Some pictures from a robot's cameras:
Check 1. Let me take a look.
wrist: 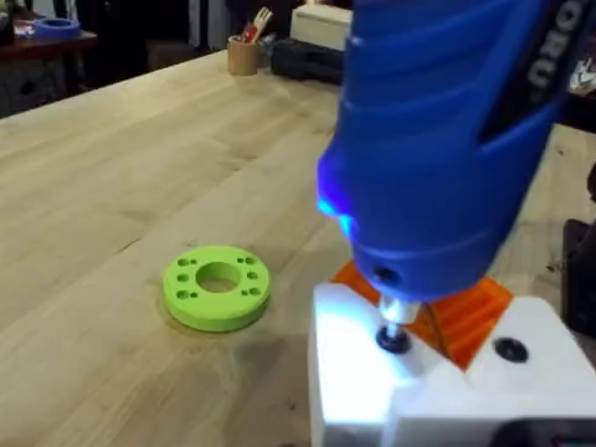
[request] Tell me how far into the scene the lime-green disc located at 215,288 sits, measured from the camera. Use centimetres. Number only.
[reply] 38.7
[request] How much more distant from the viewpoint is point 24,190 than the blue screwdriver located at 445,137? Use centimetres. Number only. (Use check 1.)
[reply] 40.0
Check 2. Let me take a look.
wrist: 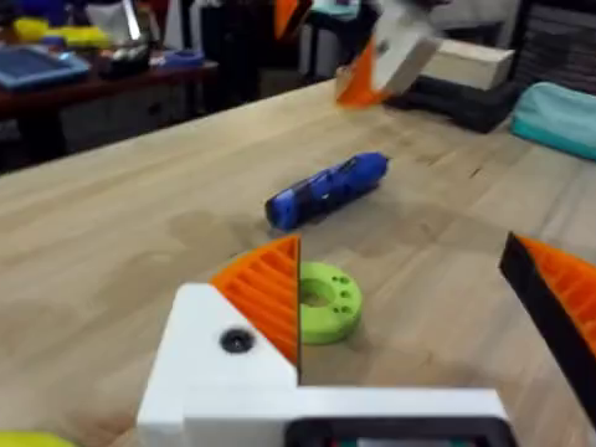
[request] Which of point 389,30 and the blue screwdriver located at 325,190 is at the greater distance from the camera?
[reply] blue screwdriver located at 325,190
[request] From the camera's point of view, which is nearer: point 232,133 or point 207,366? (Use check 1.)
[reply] point 207,366
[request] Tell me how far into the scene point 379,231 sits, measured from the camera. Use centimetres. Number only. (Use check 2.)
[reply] 52.7
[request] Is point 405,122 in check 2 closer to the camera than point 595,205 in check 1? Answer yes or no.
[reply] No
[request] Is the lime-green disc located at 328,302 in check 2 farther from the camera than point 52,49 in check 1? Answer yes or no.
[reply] No
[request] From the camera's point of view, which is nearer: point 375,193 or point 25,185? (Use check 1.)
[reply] point 375,193
